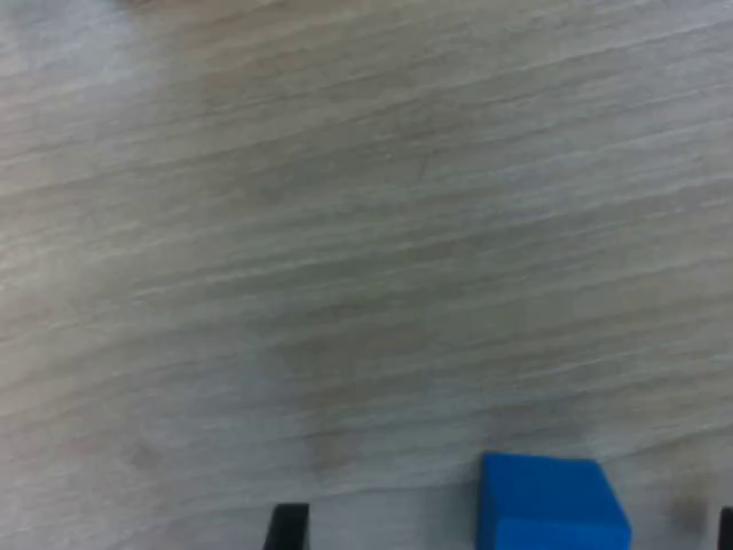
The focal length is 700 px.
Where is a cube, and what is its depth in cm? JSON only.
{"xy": [552, 507], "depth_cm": 13.7}
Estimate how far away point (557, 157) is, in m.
0.141
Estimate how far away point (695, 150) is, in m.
0.139
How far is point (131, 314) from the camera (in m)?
0.157
